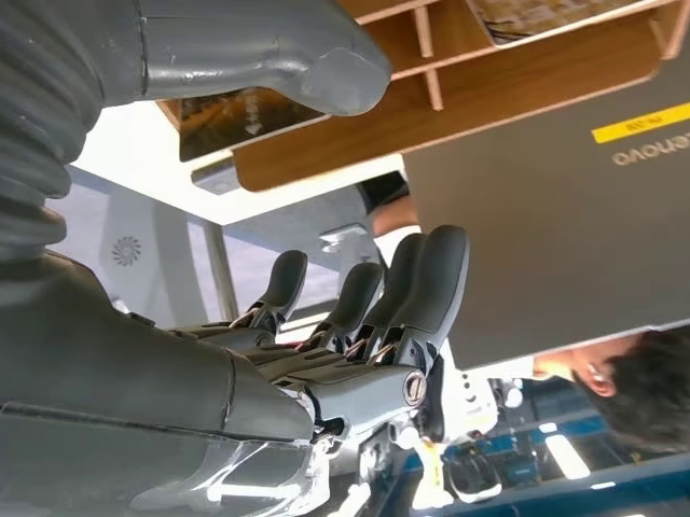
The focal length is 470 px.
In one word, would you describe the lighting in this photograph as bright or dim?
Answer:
Bright
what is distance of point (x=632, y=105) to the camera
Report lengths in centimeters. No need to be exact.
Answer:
33
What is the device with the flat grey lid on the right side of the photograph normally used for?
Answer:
It is a laptop, which is normally used for computing tasks such as writing, browsing and running software.
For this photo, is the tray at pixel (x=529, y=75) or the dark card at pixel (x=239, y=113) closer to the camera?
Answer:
dark card
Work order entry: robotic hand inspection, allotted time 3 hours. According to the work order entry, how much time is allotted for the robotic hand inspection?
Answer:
3 hours
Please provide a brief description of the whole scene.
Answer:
The photograph appears upside down and shows a dark grey robotic hand with jointed fingers on the left. A brown wooden organiser with compartments is at the top, and a grey laptop is on the right. A person with dark hair is partly visible at the lower right, in front of a cluttered indoor background.
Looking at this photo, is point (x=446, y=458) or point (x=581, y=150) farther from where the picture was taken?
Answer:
point (x=446, y=458)
